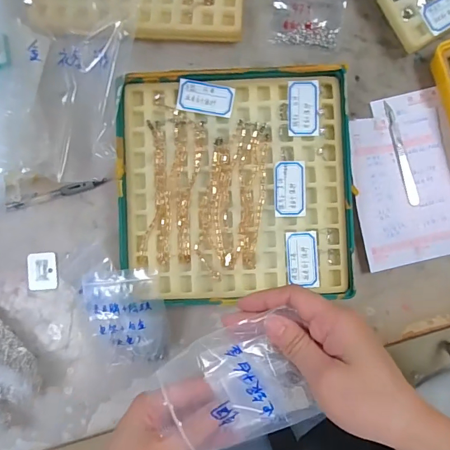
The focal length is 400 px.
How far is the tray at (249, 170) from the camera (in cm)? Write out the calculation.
Edge pixels: (116, 178), (351, 178)
Real span ≈ 28.1 cm
Span in the image = 351 - 116 = 235 px
Distance from the camera = focal length × real span / span in the image = 400 × 28.1 / 235 = 47.8 cm
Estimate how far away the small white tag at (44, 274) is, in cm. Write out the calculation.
Edge pixels: (43, 252), (42, 291)
Real span ≈ 4.8 cm
Span in the image = √((43 - 42)² + (291 - 252)²) = 39 px
Distance from the camera = focal length × real span / span in the image = 400 × 4.8 / 39 = 49.2 cm
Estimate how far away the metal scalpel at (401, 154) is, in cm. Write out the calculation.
Edge pixels: (387, 102), (415, 206)
Real span ≈ 13.4 cm
Span in the image = √((415 - 387)² + (206 - 102)²) = 108 px
Distance from the camera = focal length × real span / span in the image = 400 × 13.4 / 108 = 49.6 cm
